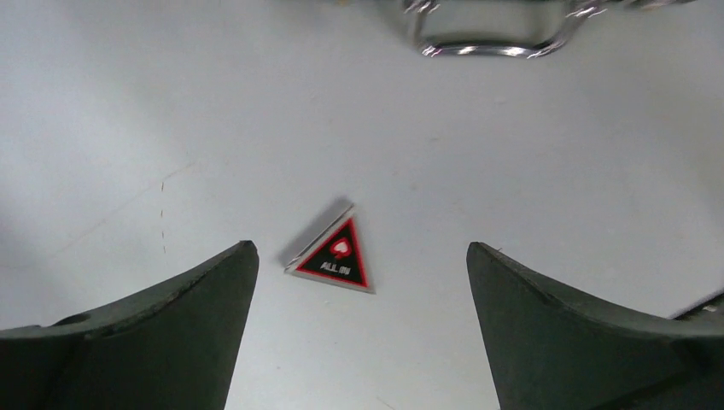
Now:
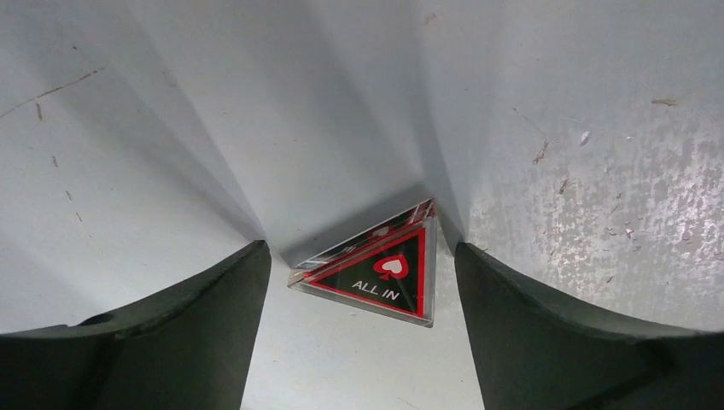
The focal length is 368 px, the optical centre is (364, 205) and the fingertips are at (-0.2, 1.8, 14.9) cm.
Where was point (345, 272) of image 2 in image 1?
[315, 257]
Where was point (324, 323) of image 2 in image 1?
[310, 314]
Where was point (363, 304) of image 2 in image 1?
[331, 281]
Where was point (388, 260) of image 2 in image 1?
[337, 243]
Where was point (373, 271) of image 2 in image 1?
[330, 253]
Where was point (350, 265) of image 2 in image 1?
[317, 251]
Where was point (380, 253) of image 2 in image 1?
[332, 239]
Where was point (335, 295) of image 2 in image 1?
[313, 276]
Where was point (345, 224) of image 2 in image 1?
[311, 227]
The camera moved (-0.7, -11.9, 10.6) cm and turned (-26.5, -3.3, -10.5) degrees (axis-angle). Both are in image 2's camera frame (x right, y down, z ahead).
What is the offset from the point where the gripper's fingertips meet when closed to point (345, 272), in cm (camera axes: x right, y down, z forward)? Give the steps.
In image 1: (315, 257)
Lens distortion: small
With the camera's turn undone = (315, 257) rotated by (26.5, 3.3, 10.5) degrees = (342, 75)
Disparity in y = 75 − 272 = -197 px
Pixels from centre = 75 − 205 = -130 px
Depth = (focal length × move down − pixels from centre × move ahead) / disparity = (368 × (-11.9) − (-130) × 10.6) / (-197) = (-4379.2 − (-1378)) / (-197) = -3001.2 / (-197) = 15.2 cm
Right of the camera = (x − centre x) × depth / focal length = (345 − 364) × 15.2 / 368 = -0.8 cm
Down from the camera = (y − centre y) × depth / focal length = (272 − 205) × 15.2 / 368 = 2.8 cm
Offset = (right, down, depth) − fingertips = (-0.8, 2.8, 15.2) − (-0.2, 1.8, 14.9) = (-0.6, 1.0, 0.3) cm
Would the fingertips close on that exact spot? yes
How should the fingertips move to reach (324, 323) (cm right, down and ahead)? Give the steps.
In image 1: (310, 314)
Lens distortion: small
With the camera's turn undone = (310, 314) rotated by (26.5, 3.3, 10.5) degrees = (330, 131)
Disparity in y = 131 − 323 = -192 px
Pixels from centre = 131 − 205 = -74 px
Depth = (focal length × move down − pixels from centre × move ahead) / disparity = (368 × (-11.9) − (-74) × 10.6) / (-192) = (-4379.2 − (-784.4)) / (-192) = -3594.8 / (-192) = 18.7 cm
Right of the camera = (x − centre x) × depth / focal length = (324 − 364) × 18.7 / 368 = -2.0 cm
Down from the camera = (y − centre y) × depth / focal length = (323 − 205) × 18.7 / 368 = 6.0 cm
Offset = (right, down, depth) − fingertips = (-2.0, 6.0, 18.7) − (-0.2, 1.8, 14.9) = (-1.8, 4.2, 3.8) cm
Would the fingertips close on that exact spot? no
